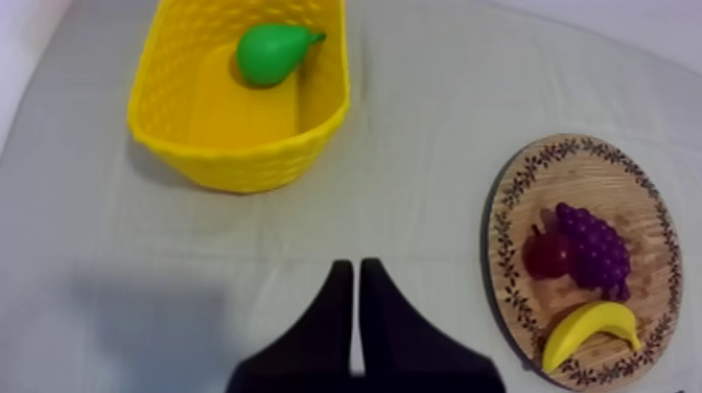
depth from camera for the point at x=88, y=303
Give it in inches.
Somewhere near 13.8 in.

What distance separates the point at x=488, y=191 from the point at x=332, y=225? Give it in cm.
I'd say 18.4 cm.

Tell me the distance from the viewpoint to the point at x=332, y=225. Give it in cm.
Approximately 41.7 cm.

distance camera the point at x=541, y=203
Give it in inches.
Somewhere near 17.5 in.

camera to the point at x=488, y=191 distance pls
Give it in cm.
Estimated at 44.9 cm.

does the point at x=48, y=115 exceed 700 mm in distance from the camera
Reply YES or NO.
NO

